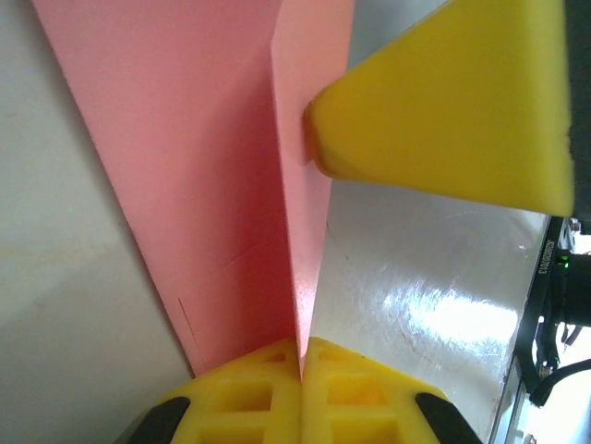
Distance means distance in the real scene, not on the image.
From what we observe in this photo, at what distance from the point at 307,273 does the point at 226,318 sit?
0.94 inches

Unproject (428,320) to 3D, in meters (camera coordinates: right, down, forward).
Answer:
(0.058, 0.043, 0.159)

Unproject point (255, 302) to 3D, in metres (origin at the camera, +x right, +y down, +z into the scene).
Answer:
(-0.009, 0.019, 0.085)

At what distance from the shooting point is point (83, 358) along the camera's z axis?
0.064 meters

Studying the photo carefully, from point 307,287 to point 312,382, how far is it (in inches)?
1.11

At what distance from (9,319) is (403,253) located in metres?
0.123

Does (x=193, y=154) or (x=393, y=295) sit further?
(x=393, y=295)

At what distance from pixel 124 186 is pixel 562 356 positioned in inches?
13.97

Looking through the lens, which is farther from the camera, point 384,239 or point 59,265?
point 384,239

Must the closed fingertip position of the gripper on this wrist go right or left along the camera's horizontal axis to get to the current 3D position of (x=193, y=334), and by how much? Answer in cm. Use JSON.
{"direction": "left", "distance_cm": 2.3}

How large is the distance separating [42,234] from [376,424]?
63mm

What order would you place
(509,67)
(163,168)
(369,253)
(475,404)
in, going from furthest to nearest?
(475,404) → (369,253) → (163,168) → (509,67)

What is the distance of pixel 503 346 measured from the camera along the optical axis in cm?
23.6

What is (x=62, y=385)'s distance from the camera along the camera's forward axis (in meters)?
0.062

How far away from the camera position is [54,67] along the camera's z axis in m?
0.061

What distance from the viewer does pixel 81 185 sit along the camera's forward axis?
64 millimetres

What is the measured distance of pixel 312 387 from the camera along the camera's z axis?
6.7 centimetres

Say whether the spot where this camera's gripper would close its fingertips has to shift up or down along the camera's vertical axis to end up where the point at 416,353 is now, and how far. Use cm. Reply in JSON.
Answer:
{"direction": "down", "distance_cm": 2.0}

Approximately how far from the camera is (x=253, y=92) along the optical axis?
0.075 m

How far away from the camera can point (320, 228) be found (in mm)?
103

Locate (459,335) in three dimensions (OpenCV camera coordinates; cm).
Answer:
(8.3, 5.8, 18.4)

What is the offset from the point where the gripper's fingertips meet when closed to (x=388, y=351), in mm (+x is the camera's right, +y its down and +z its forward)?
(33, 14, 41)

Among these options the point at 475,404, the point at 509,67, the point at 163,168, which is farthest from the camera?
the point at 475,404

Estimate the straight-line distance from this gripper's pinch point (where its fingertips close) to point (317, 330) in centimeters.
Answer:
1.5

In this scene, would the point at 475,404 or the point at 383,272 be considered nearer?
the point at 383,272

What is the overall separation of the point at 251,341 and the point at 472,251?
0.507ft

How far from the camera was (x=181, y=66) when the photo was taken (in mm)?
68
